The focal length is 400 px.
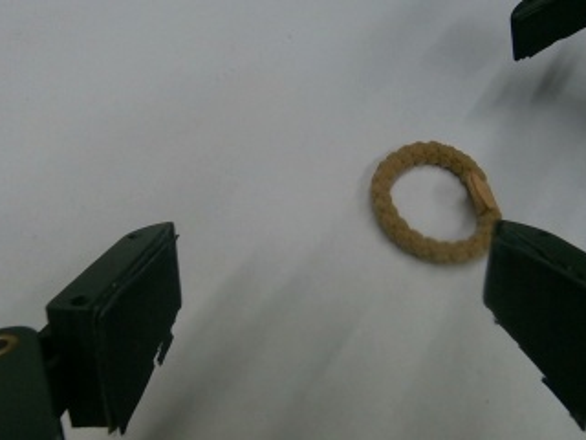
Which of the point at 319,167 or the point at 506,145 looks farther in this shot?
the point at 506,145

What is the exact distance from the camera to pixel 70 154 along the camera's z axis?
0.508ft

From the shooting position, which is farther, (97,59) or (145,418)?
(97,59)

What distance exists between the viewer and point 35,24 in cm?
19.0

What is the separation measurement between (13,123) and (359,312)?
0.506ft

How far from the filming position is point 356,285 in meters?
0.142

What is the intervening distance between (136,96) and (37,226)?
0.232ft

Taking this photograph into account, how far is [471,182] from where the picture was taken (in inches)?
6.61

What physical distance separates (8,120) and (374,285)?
0.521 ft

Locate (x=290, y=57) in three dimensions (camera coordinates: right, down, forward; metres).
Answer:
(-0.001, -0.082, 0.201)

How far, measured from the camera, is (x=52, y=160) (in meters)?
0.152

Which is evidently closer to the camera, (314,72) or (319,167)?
(319,167)

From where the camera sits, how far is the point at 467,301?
0.475 feet

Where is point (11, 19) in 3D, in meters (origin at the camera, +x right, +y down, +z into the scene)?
(-0.135, -0.097, 0.190)

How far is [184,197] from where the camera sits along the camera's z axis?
0.151 meters

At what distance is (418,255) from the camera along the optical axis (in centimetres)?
14.9

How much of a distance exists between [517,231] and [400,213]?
0.075 m
